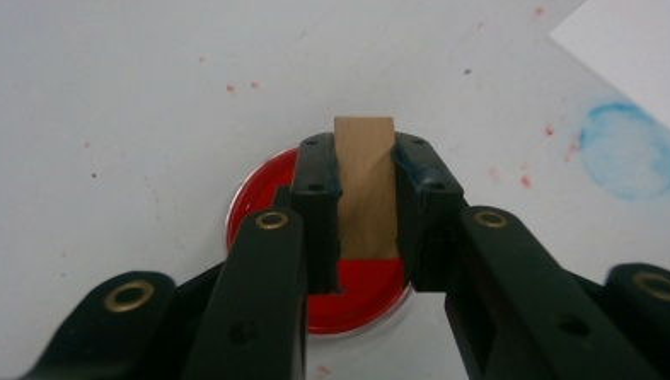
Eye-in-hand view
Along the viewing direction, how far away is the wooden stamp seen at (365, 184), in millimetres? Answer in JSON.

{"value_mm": 103}

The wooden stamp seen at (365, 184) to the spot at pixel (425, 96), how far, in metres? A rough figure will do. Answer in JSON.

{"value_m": 0.10}

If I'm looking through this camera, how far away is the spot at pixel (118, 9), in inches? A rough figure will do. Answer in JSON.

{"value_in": 8}

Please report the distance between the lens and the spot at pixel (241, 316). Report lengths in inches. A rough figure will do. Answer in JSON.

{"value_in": 2}

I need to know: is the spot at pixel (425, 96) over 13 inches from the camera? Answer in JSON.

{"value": false}

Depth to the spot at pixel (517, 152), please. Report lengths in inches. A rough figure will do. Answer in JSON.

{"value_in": 7}

